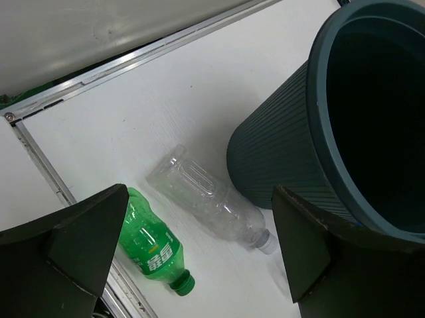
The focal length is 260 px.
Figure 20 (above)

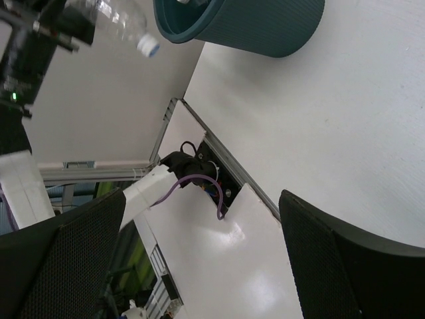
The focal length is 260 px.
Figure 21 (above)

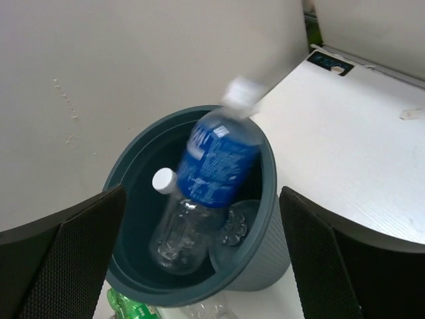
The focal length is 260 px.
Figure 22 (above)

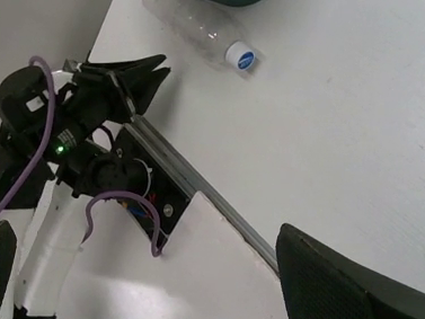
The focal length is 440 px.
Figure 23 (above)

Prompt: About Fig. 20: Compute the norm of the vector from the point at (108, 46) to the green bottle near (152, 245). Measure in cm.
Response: 30.9 cm.

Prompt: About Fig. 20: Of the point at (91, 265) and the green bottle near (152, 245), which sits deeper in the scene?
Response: The green bottle near (152, 245).

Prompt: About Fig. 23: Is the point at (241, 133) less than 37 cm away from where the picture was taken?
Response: No.

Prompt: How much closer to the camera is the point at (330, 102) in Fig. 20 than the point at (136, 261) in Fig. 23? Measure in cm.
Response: 33.4 cm.

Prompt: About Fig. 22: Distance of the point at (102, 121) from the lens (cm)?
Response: 50.3 cm.

